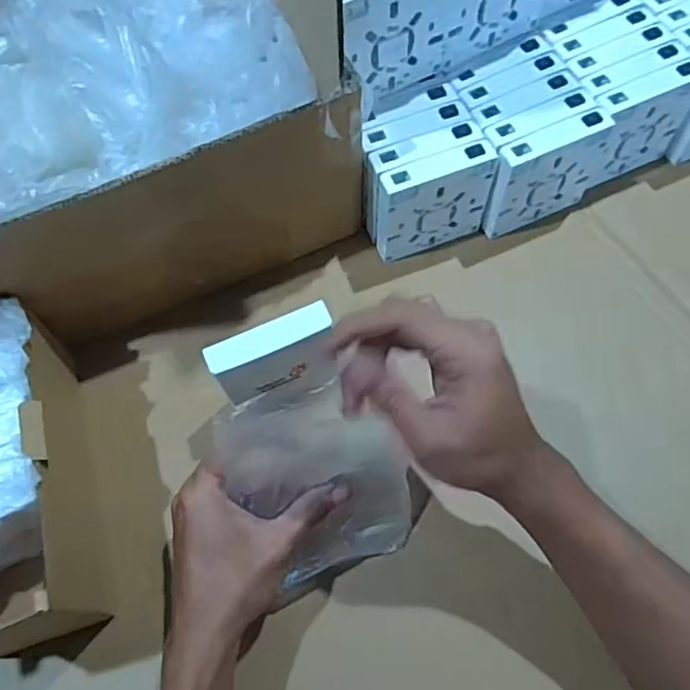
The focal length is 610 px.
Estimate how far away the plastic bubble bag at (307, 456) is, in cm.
39.3
